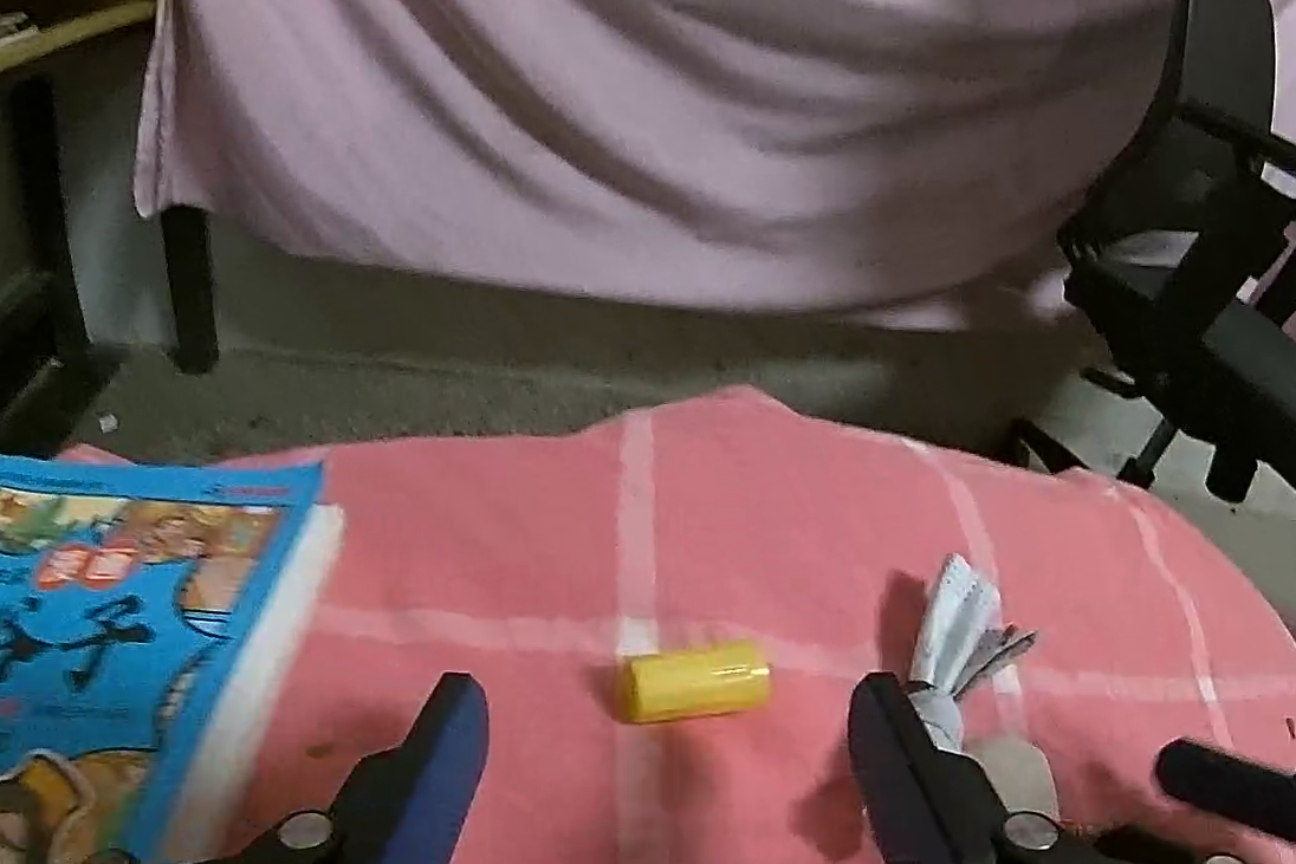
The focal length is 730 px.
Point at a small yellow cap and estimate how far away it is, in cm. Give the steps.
Position in the image: (719, 679)
Endpoints: (621, 694), (769, 671)
Size in the image = √((769 - 621)² + (694 - 671)²) = 150 px
Actual size ≈ 3.2 cm
Distance = focal length · actual size / size in the image = 730 · 3.2 / 150 = 15.6 cm
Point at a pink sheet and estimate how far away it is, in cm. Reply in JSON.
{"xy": [726, 7], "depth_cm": 65.7}
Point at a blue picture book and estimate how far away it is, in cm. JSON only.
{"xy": [63, 674], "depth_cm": 11.1}
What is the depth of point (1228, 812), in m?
0.14
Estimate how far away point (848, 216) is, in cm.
84.9
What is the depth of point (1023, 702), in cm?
18.0
